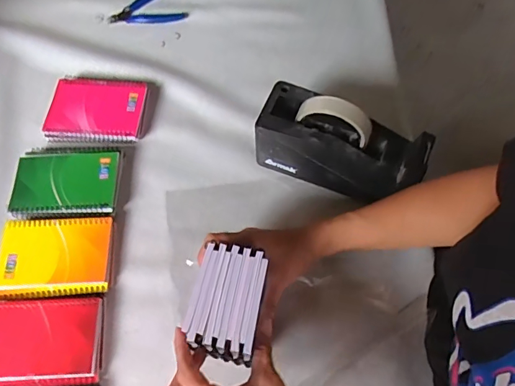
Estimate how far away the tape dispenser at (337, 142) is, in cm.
51.6
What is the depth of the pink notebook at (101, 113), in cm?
60.5
